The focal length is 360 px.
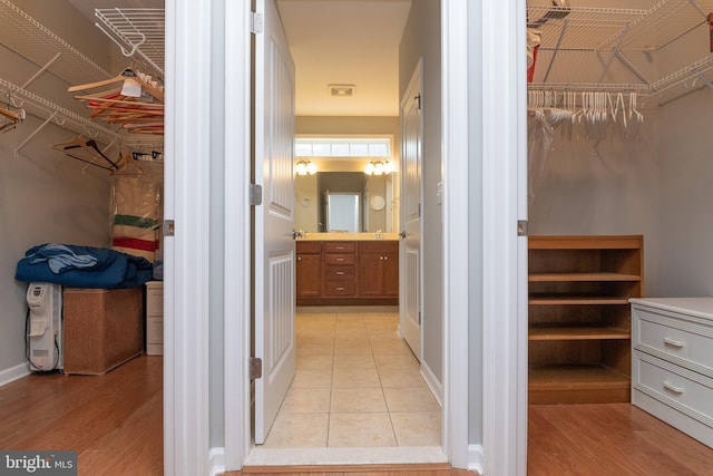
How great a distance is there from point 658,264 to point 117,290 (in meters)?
3.57

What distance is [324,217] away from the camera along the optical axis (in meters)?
5.13

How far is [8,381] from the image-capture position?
7.07ft

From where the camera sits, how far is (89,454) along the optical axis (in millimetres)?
1432

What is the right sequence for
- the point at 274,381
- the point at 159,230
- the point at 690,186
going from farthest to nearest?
the point at 159,230 > the point at 690,186 > the point at 274,381

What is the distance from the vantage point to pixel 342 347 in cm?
298

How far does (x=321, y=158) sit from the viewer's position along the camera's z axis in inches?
200

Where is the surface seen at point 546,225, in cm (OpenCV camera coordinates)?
(123, -8, 236)

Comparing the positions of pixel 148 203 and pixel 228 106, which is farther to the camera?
pixel 148 203

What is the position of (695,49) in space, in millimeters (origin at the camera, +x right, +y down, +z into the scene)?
(1955, -1085, 2096)

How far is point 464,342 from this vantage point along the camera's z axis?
1305 millimetres

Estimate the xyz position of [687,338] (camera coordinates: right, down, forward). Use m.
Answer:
(1.45, 0.44, 1.59)

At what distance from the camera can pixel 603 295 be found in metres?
2.10

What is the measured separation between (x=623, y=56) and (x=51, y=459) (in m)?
3.65

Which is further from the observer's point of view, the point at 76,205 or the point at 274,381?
the point at 76,205

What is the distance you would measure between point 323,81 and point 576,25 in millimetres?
2459

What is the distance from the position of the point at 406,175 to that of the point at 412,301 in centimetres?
104

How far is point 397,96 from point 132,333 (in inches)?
142

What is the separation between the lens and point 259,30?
1485 mm

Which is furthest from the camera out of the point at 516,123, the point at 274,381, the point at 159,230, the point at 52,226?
the point at 159,230

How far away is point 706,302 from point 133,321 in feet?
11.3

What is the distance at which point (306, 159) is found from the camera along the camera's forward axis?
16.5 ft

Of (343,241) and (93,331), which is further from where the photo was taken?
(343,241)
